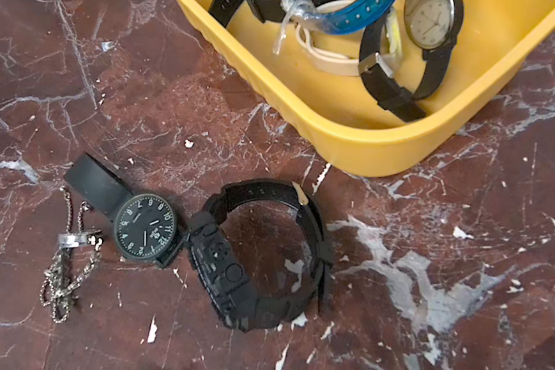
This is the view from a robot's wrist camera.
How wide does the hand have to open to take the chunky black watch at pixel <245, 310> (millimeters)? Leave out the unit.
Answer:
69
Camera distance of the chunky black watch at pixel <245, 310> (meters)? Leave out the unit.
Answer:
0.197
